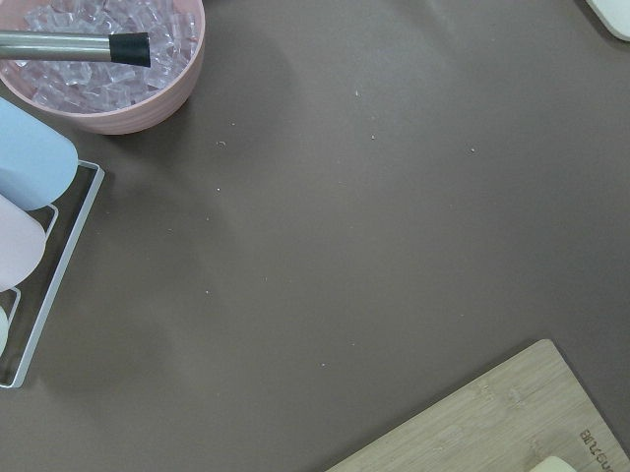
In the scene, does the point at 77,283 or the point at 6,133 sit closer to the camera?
the point at 6,133

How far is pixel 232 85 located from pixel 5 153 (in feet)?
0.848

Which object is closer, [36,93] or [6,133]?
[6,133]

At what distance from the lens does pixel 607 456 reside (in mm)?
414

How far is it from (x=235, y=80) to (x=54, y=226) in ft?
0.825

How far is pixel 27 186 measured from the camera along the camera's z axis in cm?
36.2

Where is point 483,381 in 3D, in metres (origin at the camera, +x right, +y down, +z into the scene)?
(0.157, 0.133, 0.427)

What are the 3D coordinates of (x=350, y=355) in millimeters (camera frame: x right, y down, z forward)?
(34, 113, 443)

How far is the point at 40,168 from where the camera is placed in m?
0.364

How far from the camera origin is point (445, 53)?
0.556m

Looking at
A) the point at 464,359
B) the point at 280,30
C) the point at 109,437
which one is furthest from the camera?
the point at 280,30

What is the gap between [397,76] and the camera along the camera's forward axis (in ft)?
1.781

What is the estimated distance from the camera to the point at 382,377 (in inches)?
17.25

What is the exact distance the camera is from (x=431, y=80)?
543 mm

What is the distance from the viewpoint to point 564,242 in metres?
0.491

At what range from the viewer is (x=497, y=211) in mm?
498

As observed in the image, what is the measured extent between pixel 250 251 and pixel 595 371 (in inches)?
14.30

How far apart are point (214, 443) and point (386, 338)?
0.187 meters

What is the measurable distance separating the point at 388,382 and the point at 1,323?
33.0 centimetres

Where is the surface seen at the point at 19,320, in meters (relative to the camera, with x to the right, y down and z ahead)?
(-0.282, 0.078, 0.435)

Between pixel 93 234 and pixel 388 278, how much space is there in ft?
0.998

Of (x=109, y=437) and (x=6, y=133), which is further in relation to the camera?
(x=109, y=437)

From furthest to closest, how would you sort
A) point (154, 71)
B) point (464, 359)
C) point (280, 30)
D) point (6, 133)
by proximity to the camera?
point (280, 30) → point (154, 71) → point (464, 359) → point (6, 133)
